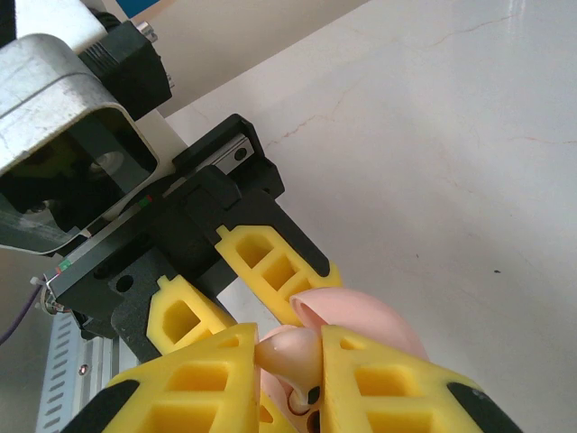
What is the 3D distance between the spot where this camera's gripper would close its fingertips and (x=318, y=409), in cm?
2.1

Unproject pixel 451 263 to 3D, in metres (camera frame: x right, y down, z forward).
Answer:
(0.124, 0.037, 0.263)

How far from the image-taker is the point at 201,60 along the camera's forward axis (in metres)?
0.592

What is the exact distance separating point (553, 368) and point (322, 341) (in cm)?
20.4

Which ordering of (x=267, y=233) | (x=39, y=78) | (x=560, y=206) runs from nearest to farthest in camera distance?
(x=39, y=78)
(x=267, y=233)
(x=560, y=206)

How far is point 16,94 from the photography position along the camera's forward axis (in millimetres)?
68

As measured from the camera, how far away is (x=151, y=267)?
11.8 cm

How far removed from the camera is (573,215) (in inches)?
9.80

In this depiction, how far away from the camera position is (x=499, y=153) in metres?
0.300

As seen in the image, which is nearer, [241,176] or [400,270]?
[241,176]

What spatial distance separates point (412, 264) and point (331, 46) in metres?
0.364

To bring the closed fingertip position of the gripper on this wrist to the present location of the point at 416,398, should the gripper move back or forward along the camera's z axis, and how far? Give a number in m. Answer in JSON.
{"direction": "back", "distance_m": 0.035}

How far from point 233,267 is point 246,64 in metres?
0.579

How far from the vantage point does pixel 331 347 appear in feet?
0.251

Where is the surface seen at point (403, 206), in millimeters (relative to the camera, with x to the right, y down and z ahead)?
(103, -8, 308)

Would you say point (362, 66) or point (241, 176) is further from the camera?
point (362, 66)

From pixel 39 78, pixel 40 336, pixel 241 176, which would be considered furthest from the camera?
pixel 40 336

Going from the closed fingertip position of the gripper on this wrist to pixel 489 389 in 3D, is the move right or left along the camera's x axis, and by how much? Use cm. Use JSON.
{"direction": "right", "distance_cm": 12.2}

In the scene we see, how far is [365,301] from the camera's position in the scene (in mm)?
97

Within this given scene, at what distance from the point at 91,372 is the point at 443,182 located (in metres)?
0.371

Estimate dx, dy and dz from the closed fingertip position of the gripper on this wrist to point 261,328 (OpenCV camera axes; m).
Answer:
(-0.021, 0.060, 0.198)

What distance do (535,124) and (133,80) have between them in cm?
33.7

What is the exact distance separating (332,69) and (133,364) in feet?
1.360

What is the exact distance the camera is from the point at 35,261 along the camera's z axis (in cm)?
48.2

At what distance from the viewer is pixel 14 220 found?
0.087 m

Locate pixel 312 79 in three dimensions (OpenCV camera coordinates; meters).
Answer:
(0.036, -0.182, 0.474)

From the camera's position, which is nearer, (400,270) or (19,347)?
(400,270)
